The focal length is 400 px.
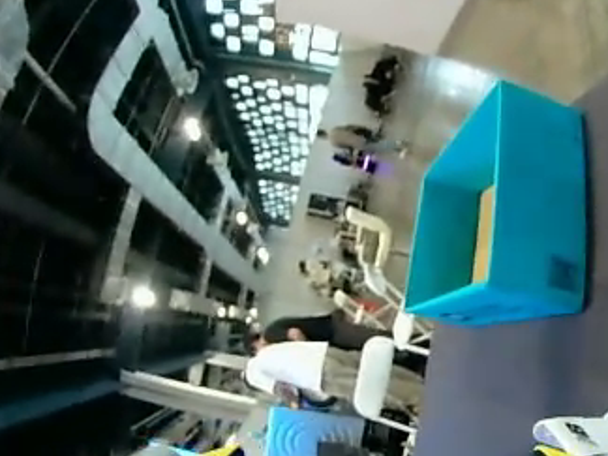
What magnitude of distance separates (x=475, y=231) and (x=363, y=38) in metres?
5.88

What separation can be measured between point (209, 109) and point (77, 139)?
332.0 centimetres

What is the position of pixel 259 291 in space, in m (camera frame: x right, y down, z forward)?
(-0.864, 1.201, 7.555)

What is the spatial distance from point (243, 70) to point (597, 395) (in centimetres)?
775.8

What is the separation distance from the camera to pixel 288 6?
5539 millimetres

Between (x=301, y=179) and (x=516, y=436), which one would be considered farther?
(x=301, y=179)

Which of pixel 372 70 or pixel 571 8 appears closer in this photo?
pixel 571 8

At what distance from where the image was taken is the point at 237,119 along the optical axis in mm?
7673

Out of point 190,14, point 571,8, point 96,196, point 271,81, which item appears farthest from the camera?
point 271,81

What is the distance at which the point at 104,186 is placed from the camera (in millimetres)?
5602

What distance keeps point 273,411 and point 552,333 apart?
2898mm

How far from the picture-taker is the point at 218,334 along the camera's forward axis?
24.305ft

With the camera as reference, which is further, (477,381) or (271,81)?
(271,81)

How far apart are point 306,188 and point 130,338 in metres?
4.25

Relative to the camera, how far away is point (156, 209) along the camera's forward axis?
6.85m

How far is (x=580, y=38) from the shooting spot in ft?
5.53

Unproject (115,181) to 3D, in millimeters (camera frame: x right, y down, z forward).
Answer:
(-3048, -868, 5847)

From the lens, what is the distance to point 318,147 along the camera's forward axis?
733.0 centimetres

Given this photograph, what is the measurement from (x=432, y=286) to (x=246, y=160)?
750.5 cm

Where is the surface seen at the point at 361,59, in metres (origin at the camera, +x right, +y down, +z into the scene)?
(0.842, -2.974, 6.419)

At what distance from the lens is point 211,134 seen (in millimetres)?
7744

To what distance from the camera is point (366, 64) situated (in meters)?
6.48

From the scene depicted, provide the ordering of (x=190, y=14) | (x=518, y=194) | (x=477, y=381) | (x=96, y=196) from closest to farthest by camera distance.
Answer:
(x=518, y=194) → (x=477, y=381) → (x=96, y=196) → (x=190, y=14)
